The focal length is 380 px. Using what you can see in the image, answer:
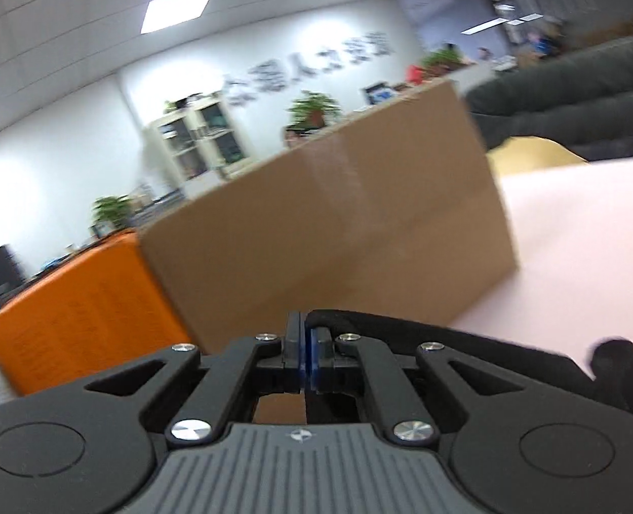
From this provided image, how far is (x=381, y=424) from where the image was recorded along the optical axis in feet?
0.218

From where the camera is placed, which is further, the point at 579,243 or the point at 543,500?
the point at 579,243

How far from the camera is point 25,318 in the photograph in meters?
0.287

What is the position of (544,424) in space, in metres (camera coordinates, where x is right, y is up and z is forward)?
(0.045, -0.033, 0.059)

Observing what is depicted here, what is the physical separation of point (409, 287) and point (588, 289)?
23.8 cm

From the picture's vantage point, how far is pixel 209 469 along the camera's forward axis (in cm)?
5.2

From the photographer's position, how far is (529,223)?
1.997 ft

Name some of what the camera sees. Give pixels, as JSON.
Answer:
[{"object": "orange box", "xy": [82, 310]}]

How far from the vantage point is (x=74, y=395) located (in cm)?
6.5

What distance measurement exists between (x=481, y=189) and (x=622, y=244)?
0.768ft

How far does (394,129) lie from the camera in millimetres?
420

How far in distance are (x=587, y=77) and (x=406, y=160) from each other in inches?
51.56

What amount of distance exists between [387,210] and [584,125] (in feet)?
4.239

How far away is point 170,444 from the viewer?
0.059m

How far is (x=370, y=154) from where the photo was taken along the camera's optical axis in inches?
16.52

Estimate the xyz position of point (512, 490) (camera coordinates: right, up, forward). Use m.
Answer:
(0.031, -0.037, 0.045)

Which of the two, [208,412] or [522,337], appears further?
[522,337]
